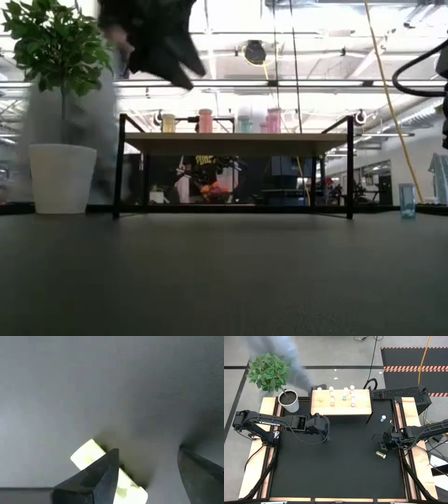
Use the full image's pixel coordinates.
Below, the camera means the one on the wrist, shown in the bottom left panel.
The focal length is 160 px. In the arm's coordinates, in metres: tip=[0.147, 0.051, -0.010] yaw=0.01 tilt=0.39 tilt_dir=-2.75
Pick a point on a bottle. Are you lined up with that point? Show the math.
Bottle: pixel (86, 456)
Where the gripper would land: (150, 449)
Error right in the image ~ -0.042 m
Error up in the image ~ -0.005 m
Image right, in the arm's axes = (cos(yaw), sin(yaw)) = (cos(0.01), sin(0.01)) = (1.000, 0.010)
Image up, in the arm's axes = (-sin(yaw), cos(yaw)) = (-0.010, 1.000)
Move = error right * image right + error up * image up = -0.042 * (1.000, 0.010) + (-0.005) * (-0.010, 1.000) = (-0.042, -0.005) m
New position = tip + move = (0.147, 0.051) + (-0.042, -0.005) = (0.105, 0.046) m
Distance to move = sqrt((-0.042)**2 + (-0.005)**2) = 0.042 m
Lined up (within 0.02 m)? 0.042 >= 0.02, so no
